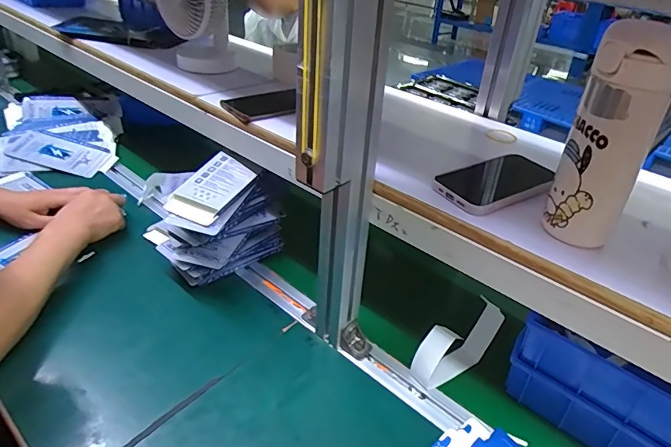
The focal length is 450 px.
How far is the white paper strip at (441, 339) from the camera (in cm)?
56.6
